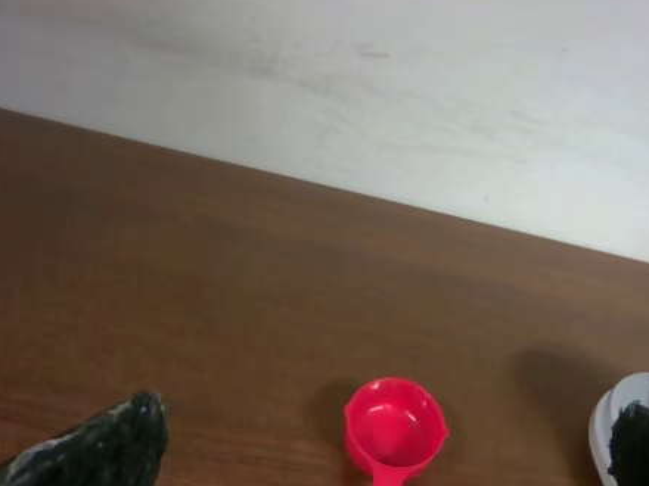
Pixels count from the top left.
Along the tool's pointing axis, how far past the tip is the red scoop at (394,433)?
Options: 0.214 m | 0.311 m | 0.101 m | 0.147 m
0.147 m

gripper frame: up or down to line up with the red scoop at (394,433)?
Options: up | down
down

